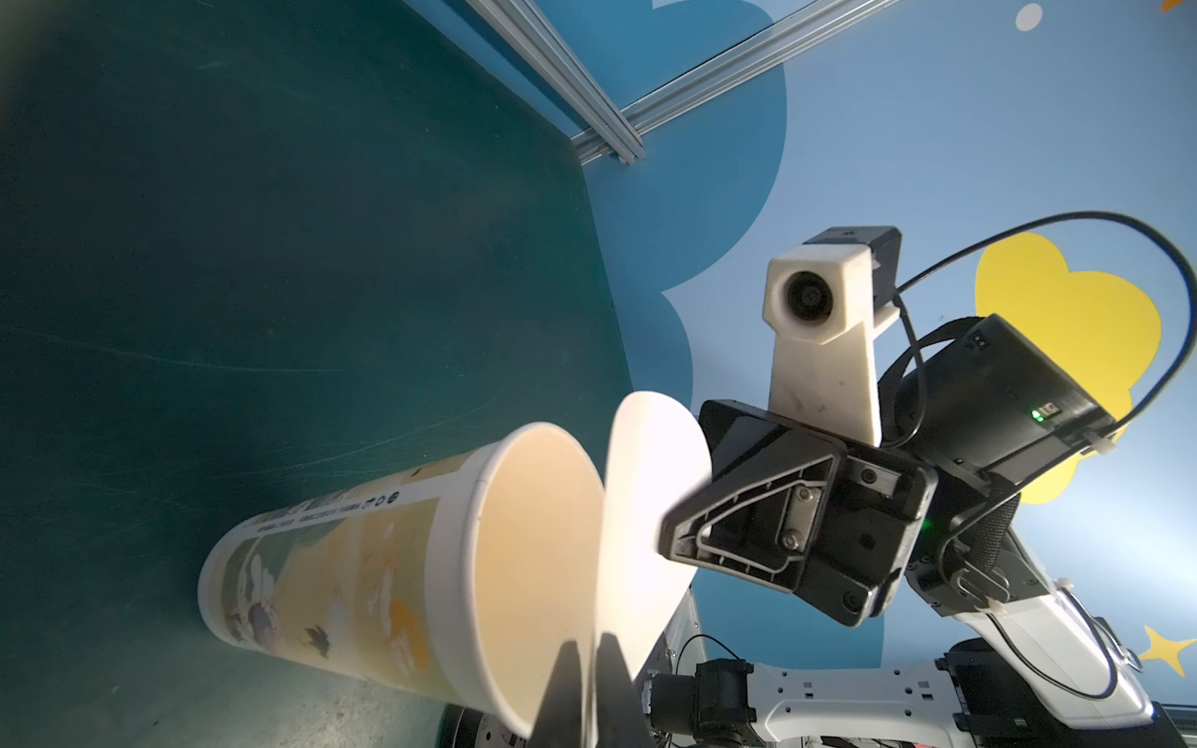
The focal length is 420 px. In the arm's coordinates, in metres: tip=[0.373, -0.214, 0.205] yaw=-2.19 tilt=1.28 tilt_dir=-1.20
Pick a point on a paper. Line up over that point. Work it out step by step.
Paper: pixel (647, 518)
Going straight down, the gripper lands at: (301, 627)
Error right in the image ≈ 0.043 m
Error up in the image ≈ 0.031 m
Image right, in the arm's axes = (cos(yaw), sin(yaw)) = (cos(-2.19), sin(-2.19)) = (-0.580, -0.814)
Image up, in the arm's axes = (-sin(yaw), cos(yaw)) = (0.814, -0.580)
Move = error right × image right + error up × image up = 0.043 × (-0.580, -0.814) + 0.031 × (0.814, -0.580) = (0.000, -0.053) m
Target = tip + move = (0.373, -0.214) + (0.000, -0.053) = (0.373, -0.267) m
Length of the move = √(0.000² + (-0.053)²) = 0.053 m
Lined up to begin with (within 0.02 m)? 0.053 ≥ 0.02, so no
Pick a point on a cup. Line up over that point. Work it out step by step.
Cup: pixel (362, 556)
Going straight down, the gripper lands at: (301, 627)
Error right in the image ≈ -0.012 m (measured in the arm's xy plane; from this camera angle, the point appears right of the landing spot)
Error up in the image ≈ 0.018 m
Image right, in the arm's axes = (cos(yaw), sin(yaw)) = (cos(-2.19), sin(-2.19)) = (-0.580, -0.814)
Image up, in the arm's axes = (-sin(yaw), cos(yaw)) = (0.814, -0.580)
Move = error right × image right + error up × image up = -0.012 × (-0.580, -0.814) + 0.018 × (0.814, -0.580) = (0.022, -0.001) m
Target = tip + move = (0.373, -0.214) + (0.022, -0.001) = (0.395, -0.215) m
Length of the move = √(0.022² + (-0.001)²) = 0.022 m
Lined up to begin with (within 0.02 m)? 0.022 ≥ 0.02, so no
